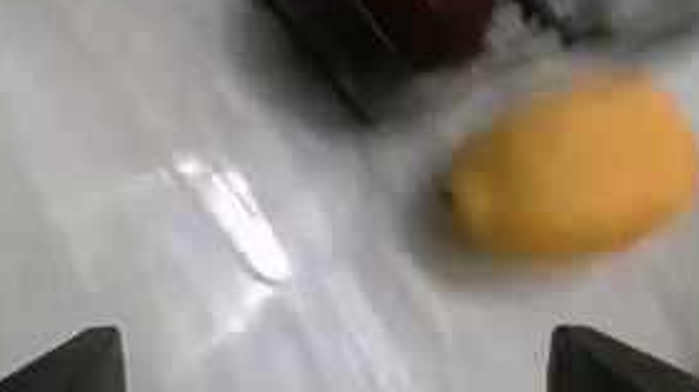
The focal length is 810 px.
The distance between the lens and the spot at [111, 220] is 22.7 centimeters.
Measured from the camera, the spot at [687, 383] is 9.0 centimeters away.
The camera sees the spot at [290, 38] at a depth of 25.7 centimeters.
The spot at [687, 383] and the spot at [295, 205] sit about 16.2 centimeters from each other.
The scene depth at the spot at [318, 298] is 23.7 centimeters.
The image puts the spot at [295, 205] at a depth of 24.2 centimeters.
